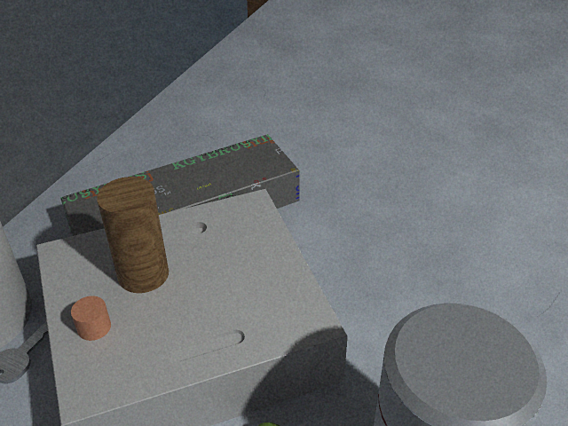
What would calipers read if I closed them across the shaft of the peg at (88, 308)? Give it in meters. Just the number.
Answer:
0.019
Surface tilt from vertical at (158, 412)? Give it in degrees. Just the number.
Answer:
0
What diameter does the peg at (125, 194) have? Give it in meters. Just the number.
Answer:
0.032
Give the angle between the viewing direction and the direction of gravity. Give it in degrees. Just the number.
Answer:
48
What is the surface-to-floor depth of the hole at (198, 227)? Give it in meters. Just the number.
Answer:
0.006
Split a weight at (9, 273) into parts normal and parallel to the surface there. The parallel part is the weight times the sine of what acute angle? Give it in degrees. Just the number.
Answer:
90
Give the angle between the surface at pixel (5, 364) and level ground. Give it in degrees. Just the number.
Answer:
0
